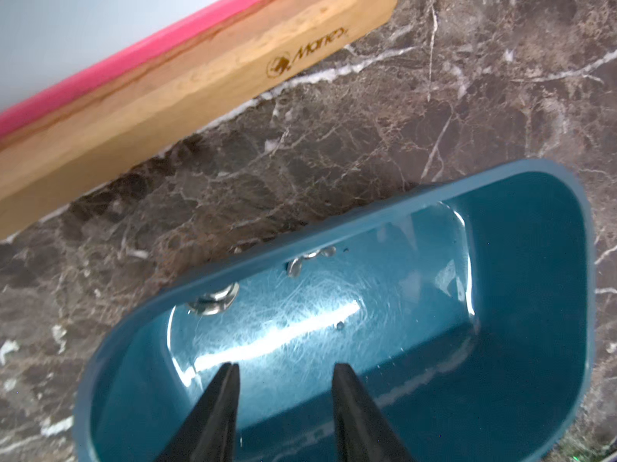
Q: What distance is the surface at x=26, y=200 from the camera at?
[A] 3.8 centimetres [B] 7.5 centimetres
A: B
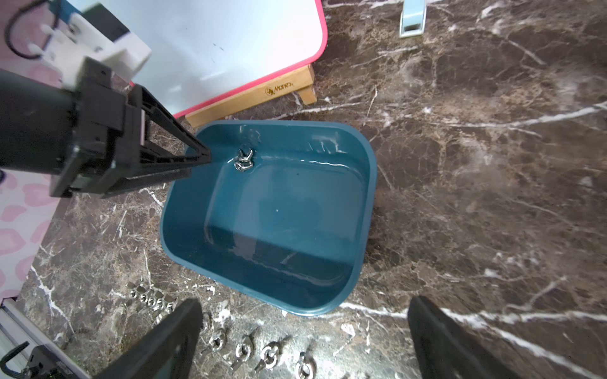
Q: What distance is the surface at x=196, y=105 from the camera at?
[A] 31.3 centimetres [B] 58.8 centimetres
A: A
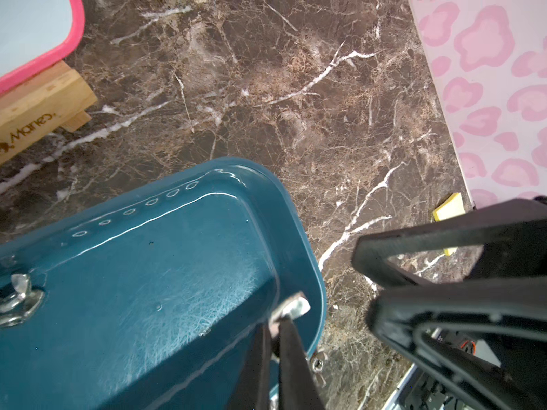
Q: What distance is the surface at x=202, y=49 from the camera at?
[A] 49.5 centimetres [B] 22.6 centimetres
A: B
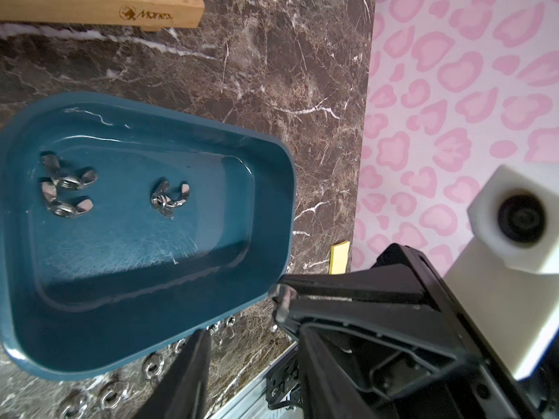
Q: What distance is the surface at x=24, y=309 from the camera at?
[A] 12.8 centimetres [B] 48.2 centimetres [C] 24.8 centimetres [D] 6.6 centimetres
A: A
